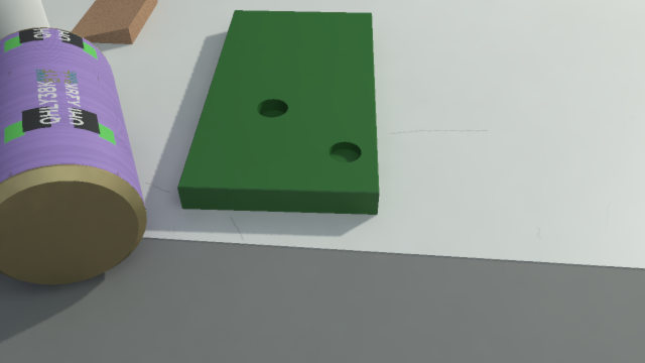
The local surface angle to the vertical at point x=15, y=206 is 0°.
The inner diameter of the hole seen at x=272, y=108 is 1.8 centimetres.
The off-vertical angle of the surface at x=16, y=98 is 78°.
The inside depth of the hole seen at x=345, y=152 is 0.5 centimetres.
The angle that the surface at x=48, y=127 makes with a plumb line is 82°.
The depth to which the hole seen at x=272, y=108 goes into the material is 0.8 centimetres.
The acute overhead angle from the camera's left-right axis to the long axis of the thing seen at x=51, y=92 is 69°.
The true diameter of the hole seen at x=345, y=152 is 1.7 centimetres.
